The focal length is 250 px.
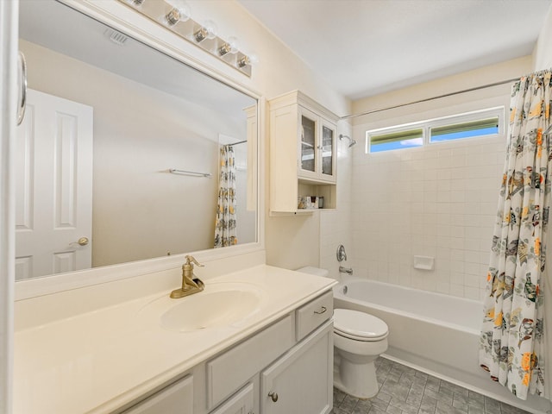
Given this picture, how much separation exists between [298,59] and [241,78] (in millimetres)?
835

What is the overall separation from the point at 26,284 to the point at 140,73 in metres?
0.92

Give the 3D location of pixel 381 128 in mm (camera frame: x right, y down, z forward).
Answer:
(1176, -878, 2783)

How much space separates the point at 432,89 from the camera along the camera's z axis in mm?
2490

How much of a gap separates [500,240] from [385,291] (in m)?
1.36

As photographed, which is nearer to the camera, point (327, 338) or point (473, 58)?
point (327, 338)

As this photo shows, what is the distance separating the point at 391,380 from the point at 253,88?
225 cm

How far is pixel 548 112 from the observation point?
1.44 meters

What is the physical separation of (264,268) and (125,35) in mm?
1354

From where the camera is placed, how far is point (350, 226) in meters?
2.96

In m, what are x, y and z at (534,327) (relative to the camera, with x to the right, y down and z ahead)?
(1.43, 0.66, 1.38)

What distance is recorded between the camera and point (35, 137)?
0.84 meters

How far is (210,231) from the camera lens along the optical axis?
1.40 meters

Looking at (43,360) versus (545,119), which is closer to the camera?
(43,360)

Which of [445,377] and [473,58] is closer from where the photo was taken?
[445,377]

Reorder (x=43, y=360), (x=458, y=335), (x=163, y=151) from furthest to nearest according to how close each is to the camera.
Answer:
1. (x=458, y=335)
2. (x=163, y=151)
3. (x=43, y=360)

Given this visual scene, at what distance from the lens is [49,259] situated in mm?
871

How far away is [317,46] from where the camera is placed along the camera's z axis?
6.49 ft

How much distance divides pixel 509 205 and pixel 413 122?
4.60 feet

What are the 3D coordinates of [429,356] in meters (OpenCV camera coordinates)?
(1.13, 1.11, 1.85)

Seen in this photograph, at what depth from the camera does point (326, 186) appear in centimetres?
214

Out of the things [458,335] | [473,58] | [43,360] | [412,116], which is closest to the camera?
[43,360]

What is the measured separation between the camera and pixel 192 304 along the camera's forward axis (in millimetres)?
1101
